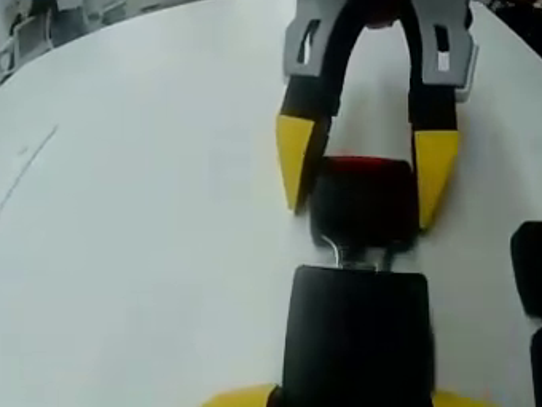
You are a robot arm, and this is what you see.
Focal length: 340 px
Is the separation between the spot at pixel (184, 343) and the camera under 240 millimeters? Yes
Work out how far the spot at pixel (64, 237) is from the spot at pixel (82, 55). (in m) 0.506 meters
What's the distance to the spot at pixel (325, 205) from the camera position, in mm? 160 millimeters
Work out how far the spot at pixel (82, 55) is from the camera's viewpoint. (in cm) 53.7 centimeters
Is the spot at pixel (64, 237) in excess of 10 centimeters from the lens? Yes
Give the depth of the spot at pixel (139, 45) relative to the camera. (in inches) 18.3 inches
